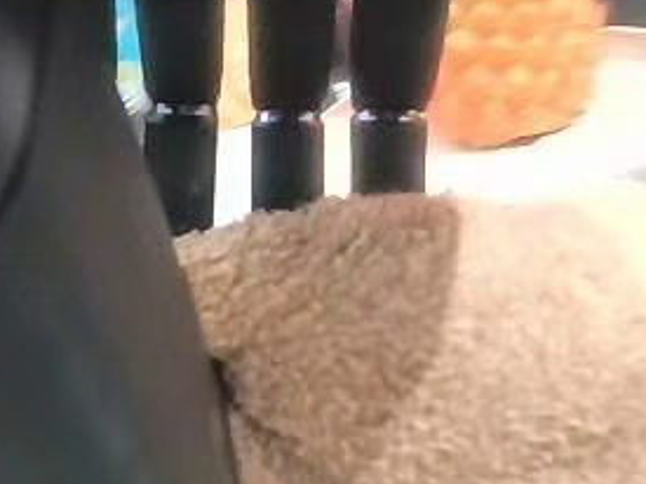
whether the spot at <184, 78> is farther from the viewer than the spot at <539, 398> Yes.
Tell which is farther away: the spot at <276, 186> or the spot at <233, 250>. The spot at <276, 186> is further away.
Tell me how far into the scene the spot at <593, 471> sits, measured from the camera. 8.5 centimetres or so.
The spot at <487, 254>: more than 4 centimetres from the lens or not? Yes.
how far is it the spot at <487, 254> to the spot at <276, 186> It's about 6.1 centimetres.
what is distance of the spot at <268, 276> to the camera Maybe 8.6 centimetres.
